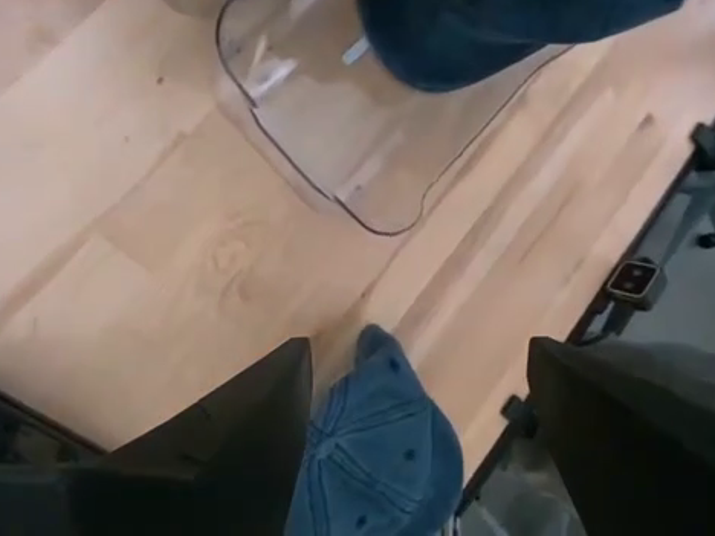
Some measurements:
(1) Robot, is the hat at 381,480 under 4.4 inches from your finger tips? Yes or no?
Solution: No
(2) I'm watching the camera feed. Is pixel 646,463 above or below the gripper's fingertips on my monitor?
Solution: Below
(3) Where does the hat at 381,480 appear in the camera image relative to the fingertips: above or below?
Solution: Below
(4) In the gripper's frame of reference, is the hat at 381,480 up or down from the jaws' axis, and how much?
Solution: 8.1 inches down
